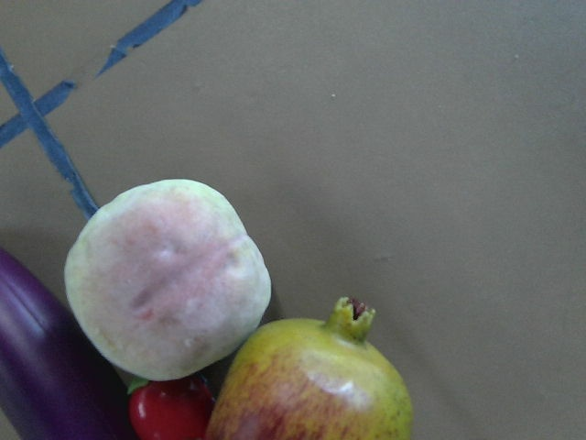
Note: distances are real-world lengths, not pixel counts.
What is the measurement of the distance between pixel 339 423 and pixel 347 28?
0.178 metres

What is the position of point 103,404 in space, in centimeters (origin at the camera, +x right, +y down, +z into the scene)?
(-8.1, 7.9, 18.0)

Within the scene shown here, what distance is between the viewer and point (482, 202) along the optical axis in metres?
0.199

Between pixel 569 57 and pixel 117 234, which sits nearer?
pixel 117 234

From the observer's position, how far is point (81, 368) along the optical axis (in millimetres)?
181

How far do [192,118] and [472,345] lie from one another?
17.4 centimetres

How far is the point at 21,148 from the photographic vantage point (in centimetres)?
22.4

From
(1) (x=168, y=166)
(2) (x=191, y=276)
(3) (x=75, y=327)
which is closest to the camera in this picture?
(2) (x=191, y=276)

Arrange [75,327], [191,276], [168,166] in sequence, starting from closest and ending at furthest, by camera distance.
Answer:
[191,276] < [75,327] < [168,166]

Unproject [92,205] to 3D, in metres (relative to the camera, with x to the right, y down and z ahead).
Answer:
(-0.104, -0.007, 0.218)

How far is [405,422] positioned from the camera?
5.62 inches

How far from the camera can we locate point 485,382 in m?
0.193

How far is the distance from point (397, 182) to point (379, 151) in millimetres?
18

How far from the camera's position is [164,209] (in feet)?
0.487

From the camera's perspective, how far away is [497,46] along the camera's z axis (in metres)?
0.204

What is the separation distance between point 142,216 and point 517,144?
17.0 cm

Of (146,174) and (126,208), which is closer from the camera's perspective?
(126,208)

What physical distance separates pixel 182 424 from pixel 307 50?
0.596 feet

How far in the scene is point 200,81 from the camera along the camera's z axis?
0.711 ft

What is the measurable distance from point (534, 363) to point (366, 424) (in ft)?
0.345

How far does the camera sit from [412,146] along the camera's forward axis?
20.4 centimetres

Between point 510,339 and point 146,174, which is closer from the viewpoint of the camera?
point 510,339

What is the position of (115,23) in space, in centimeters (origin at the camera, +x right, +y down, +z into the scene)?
(-9.4, -10.3, 22.4)
